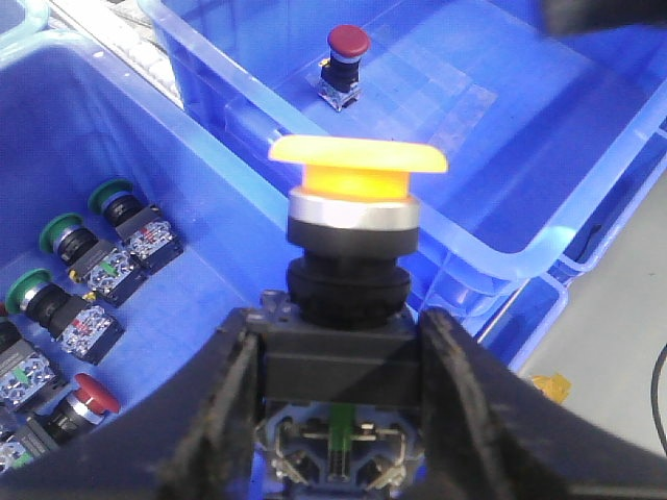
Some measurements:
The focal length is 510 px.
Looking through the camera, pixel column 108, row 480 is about 54 millimetres away.
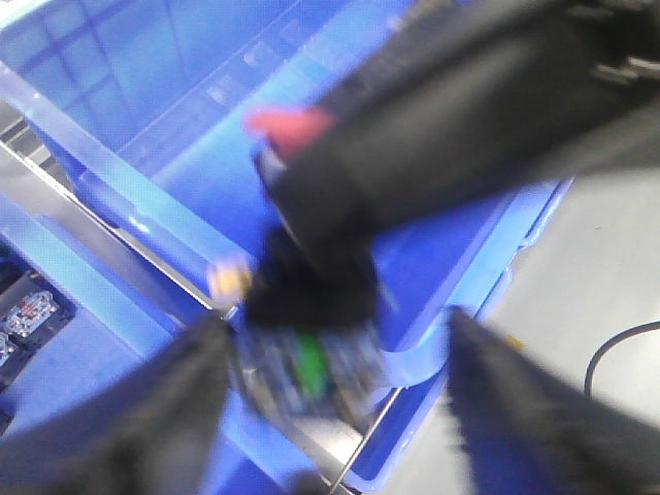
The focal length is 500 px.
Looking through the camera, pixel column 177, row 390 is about 82 millimetres away.
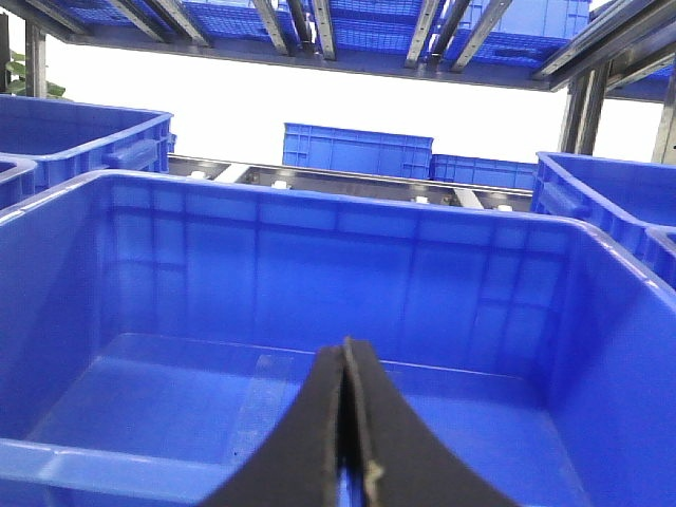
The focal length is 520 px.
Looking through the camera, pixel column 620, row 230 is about 479 millimetres away.
